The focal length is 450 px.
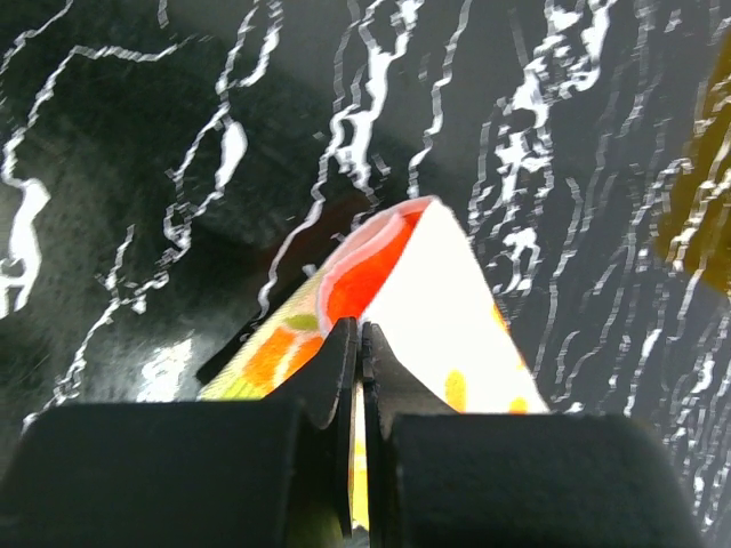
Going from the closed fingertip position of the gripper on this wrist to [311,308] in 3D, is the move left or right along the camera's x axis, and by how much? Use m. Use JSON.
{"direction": "left", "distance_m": 0.023}

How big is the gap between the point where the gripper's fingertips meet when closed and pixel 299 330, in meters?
0.057

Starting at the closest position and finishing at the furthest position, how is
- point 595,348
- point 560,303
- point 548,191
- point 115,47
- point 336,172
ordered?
point 115,47 → point 336,172 → point 548,191 → point 560,303 → point 595,348

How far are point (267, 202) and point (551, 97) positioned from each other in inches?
7.25

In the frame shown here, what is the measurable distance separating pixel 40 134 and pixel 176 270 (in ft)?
0.211

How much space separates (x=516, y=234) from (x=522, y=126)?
6.3 cm

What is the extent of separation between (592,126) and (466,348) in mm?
181

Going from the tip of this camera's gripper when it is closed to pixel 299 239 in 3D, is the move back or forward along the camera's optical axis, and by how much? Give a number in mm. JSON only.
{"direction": "forward", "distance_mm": 54}

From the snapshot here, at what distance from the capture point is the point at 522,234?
0.898 feet

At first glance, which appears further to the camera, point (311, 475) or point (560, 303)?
point (560, 303)

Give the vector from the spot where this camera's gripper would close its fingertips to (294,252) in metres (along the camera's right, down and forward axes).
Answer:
(-0.031, -0.031, 0.054)

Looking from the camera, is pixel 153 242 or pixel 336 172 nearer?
pixel 153 242

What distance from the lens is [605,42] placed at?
27.8 cm

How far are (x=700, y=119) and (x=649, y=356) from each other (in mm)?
197

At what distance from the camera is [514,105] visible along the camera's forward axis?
0.250 metres

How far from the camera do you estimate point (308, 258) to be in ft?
0.680

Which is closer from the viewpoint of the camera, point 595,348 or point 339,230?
point 339,230

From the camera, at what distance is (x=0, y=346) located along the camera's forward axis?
6.13 inches

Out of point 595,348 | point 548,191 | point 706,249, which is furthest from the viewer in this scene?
point 706,249

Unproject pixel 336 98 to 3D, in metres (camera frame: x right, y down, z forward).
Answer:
(-0.014, -0.080, 0.199)

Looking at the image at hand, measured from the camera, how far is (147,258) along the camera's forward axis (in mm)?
174

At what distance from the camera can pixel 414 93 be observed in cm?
21.7

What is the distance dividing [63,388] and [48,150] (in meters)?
0.088

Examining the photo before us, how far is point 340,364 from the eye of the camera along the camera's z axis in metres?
0.102

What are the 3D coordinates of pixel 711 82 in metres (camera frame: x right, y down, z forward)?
(0.269, -0.153, 0.345)

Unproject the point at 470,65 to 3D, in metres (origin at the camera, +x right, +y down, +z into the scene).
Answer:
(0.054, -0.111, 0.231)

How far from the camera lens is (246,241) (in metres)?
0.191
